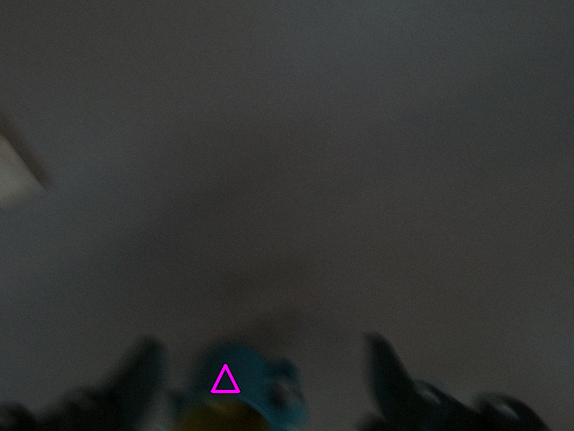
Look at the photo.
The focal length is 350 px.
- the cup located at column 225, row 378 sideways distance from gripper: left by 3.8 cm
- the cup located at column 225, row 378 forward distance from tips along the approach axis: 9.8 cm
